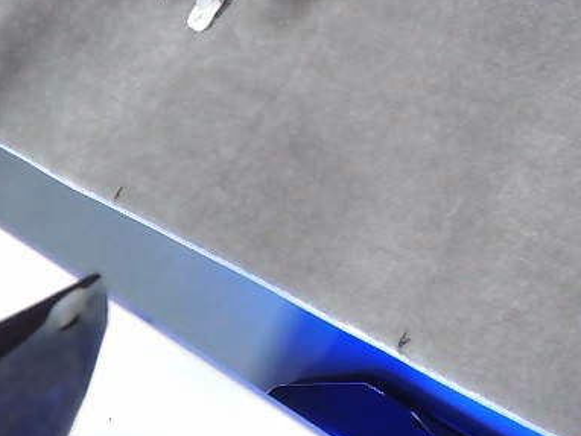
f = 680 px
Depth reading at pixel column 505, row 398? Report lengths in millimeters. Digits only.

315

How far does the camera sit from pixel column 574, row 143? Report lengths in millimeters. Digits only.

335

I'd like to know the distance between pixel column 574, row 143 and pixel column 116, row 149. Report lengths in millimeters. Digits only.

297

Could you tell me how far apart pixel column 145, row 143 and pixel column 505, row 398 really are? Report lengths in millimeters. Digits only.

280

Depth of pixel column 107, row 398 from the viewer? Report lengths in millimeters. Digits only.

411

